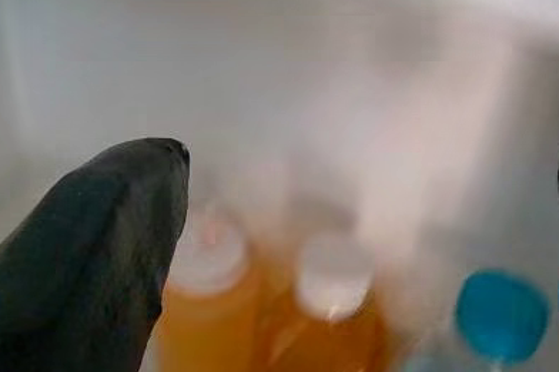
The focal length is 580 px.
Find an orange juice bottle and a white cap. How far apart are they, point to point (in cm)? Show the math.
Orange juice bottle: pixel (321, 349), depth ≈ 20.3 cm
White cap: pixel (334, 280), depth ≈ 19.7 cm
Gap across the image ≈ 2.7 cm
Depth gap = 20.3 - 19.7 = 0.6 cm
Straight-line distance = sqrt(gap across the image^2 + depth gap^2) = sqrt(2.7^2 + 0.6^2) = 2.8 cm
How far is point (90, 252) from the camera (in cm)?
6.4
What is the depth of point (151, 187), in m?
0.081
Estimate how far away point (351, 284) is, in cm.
19.4
